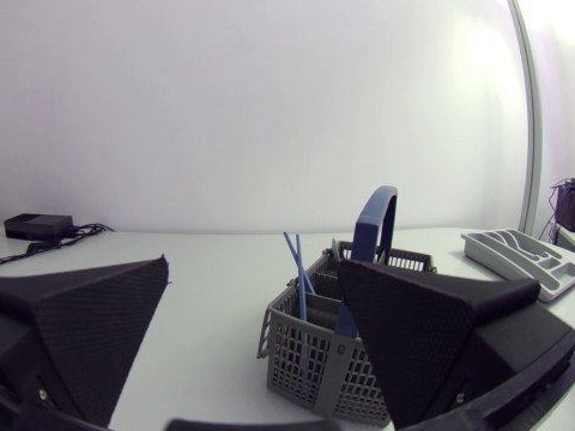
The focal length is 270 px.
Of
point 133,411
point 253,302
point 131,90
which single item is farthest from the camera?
point 131,90

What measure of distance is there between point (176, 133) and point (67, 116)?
0.396 meters

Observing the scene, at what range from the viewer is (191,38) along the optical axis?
0.638 meters

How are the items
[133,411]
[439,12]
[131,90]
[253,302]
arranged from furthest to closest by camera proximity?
1. [439,12]
2. [131,90]
3. [253,302]
4. [133,411]

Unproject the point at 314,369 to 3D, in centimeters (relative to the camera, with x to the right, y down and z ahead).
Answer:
(2.9, 14.2, 22.1)

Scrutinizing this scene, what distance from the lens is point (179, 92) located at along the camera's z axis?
67.6 cm

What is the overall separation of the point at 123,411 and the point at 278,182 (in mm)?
697

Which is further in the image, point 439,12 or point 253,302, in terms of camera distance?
point 439,12

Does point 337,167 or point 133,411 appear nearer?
point 133,411

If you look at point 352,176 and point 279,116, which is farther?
point 352,176

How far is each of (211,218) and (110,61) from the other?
1.961 ft

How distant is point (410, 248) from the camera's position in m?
0.719

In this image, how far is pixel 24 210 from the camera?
2.103 feet

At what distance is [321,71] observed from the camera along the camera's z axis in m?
0.737

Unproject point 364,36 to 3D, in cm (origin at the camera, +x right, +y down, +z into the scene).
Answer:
(27.6, -57.7, 72.9)

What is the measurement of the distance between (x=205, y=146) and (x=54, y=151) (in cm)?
53.3

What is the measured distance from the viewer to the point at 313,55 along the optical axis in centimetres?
71.9

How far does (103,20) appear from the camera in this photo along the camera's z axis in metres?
0.551

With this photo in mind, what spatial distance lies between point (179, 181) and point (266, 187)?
259 mm

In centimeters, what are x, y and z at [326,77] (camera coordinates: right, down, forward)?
(12.9, -41.5, 74.4)

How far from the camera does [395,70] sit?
30.60 inches

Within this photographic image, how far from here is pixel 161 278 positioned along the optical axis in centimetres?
9.1

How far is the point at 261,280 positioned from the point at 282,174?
14.50 inches
